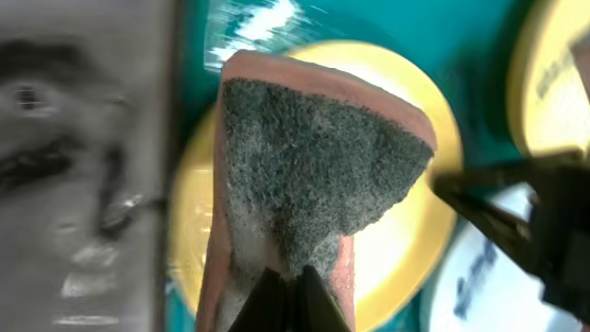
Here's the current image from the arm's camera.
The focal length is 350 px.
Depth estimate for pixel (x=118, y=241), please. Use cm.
Pixel (x=118, y=241) sits about 17.5 cm away.
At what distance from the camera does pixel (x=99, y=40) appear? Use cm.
Approximately 15.3 cm.
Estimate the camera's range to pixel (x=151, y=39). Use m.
About 0.160 m from the camera.
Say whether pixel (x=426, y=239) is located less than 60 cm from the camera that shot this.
Yes
